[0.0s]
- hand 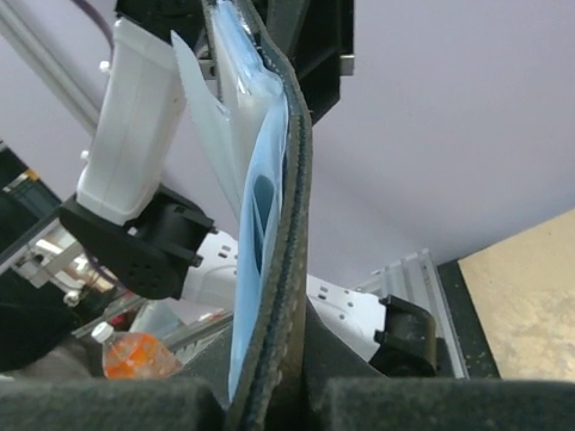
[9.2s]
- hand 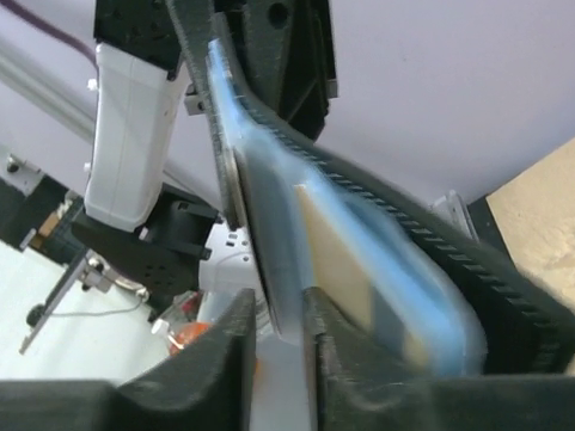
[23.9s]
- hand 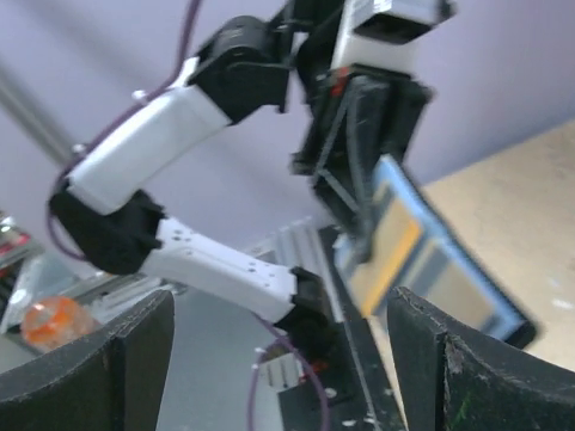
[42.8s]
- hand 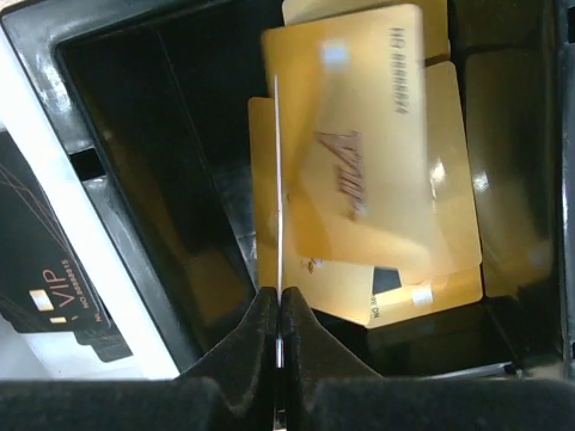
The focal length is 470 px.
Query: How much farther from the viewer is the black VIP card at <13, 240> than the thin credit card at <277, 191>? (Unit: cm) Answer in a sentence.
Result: Relative to the thin credit card at <277, 191>, the black VIP card at <13, 240> is further back by 3.5 cm.
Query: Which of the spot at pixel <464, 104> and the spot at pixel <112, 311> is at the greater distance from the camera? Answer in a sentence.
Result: Between the spot at pixel <464, 104> and the spot at pixel <112, 311>, the one lying at greater depth is the spot at pixel <464, 104>.
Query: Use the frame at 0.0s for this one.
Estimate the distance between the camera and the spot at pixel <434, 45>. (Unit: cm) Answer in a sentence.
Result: The camera depth at the spot at pixel <434, 45> is 60.6 cm.
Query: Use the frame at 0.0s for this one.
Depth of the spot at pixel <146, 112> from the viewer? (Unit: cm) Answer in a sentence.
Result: In camera coordinates, the spot at pixel <146, 112> has a depth of 35.2 cm.
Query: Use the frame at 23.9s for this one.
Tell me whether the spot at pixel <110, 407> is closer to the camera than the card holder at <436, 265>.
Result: Yes.
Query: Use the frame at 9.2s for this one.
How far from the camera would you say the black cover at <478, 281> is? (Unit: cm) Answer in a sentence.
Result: The estimated depth of the black cover at <478, 281> from the camera is 10.5 cm.
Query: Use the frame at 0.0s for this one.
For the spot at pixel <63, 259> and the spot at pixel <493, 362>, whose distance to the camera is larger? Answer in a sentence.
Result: When the spot at pixel <63, 259> and the spot at pixel <493, 362> are compared by camera distance, the farther is the spot at pixel <63, 259>.
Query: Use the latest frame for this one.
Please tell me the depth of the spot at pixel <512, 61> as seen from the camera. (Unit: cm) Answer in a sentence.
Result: Measured from the camera, the spot at pixel <512, 61> is 12.6 cm away.
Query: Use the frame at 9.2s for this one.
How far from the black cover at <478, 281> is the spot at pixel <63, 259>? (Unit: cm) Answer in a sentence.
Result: The vector from the spot at pixel <63, 259> to the black cover at <478, 281> has a length of 325.8 cm.
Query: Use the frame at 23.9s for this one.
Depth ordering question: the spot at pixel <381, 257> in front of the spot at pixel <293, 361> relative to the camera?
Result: Yes.
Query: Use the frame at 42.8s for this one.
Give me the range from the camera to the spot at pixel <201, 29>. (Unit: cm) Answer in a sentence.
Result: The distance between the lens and the spot at pixel <201, 29> is 16.6 cm.
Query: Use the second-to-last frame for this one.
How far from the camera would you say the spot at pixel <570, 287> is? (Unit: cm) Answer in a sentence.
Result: The range from the camera to the spot at pixel <570, 287> is 61.4 cm.
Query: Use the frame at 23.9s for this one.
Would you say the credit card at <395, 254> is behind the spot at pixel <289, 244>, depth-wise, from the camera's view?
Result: No.
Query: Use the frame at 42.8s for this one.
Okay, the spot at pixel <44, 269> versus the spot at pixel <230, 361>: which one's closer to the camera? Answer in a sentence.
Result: Of the spot at pixel <44, 269> and the spot at pixel <230, 361>, the shallower in depth is the spot at pixel <230, 361>.
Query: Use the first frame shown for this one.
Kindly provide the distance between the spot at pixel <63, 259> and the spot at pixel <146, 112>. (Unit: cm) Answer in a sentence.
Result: Measured in 3D, the distance from the spot at pixel <63, 259> to the spot at pixel <146, 112> is 89.5 cm.
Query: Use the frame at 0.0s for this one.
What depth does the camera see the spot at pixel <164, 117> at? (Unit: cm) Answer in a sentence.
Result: From the lens, the spot at pixel <164, 117> is about 35.5 cm away.
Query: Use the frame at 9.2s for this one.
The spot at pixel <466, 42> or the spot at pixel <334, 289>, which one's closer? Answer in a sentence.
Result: Between the spot at pixel <334, 289> and the spot at pixel <466, 42>, the one more in the foreground is the spot at pixel <334, 289>.
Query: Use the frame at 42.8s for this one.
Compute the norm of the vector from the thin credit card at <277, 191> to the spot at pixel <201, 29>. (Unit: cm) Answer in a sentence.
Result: The spot at pixel <201, 29> lies at a distance from the thin credit card at <277, 191> of about 6.3 cm.
